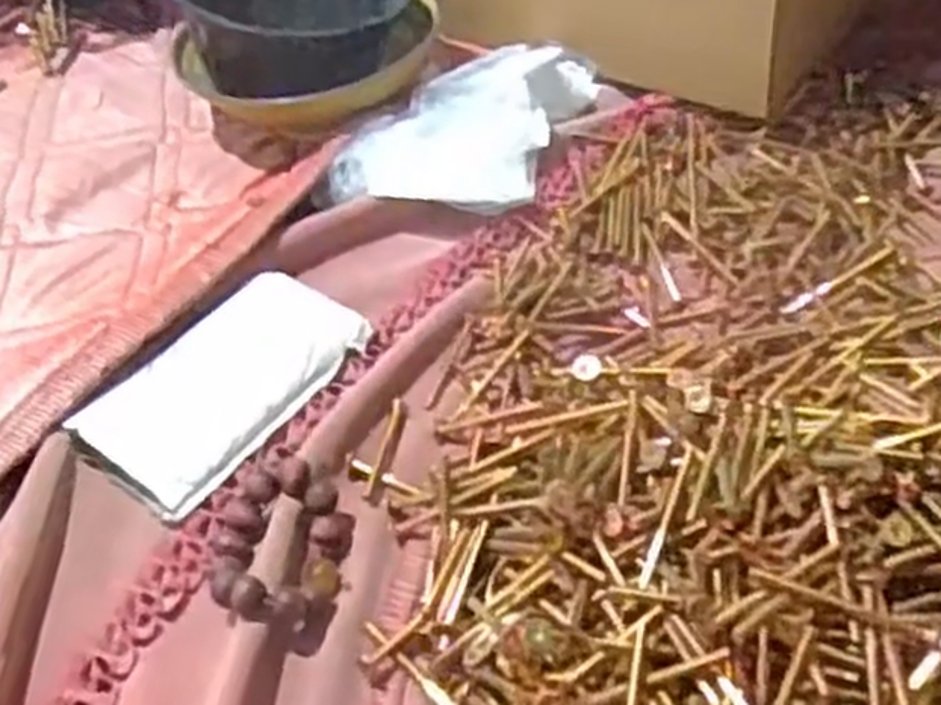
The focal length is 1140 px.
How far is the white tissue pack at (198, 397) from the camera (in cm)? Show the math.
Edges: (113, 479), (319, 290)
Actual size ~ 15.6 cm
Apparent size = sqrt((319 - 113)**2 + (479 - 290)**2) = 280 px
Distance from the camera = focal length * actual size / apparent size = 1140 * 15.6 / 280 = 63.5 cm
